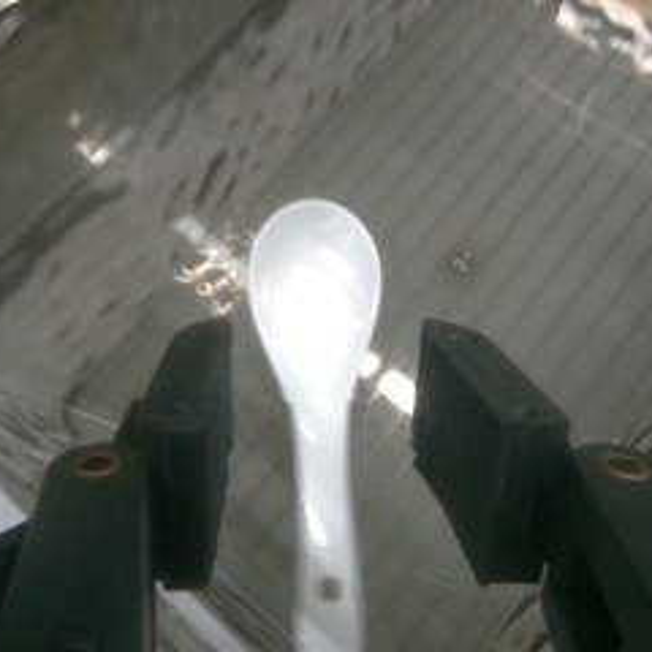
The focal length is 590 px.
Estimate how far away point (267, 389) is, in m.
0.195
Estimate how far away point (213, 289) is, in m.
0.207
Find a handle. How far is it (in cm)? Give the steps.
Location: (330, 601)
Endpoints: (297, 531), (354, 527)
Apparent size = √((354 − 297)² + (531 − 527)²) = 57 px
Physical size ≈ 1.7 cm
Depth = focal length × physical size / apparent size = 590 × 1.7 / 57 = 17.6 cm
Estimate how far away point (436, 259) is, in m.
0.204
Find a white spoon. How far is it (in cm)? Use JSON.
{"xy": [313, 264], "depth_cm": 18.3}
